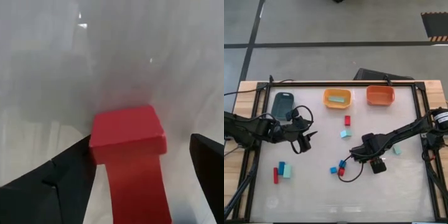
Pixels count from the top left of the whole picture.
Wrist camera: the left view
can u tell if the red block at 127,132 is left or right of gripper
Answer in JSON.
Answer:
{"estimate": "left"}
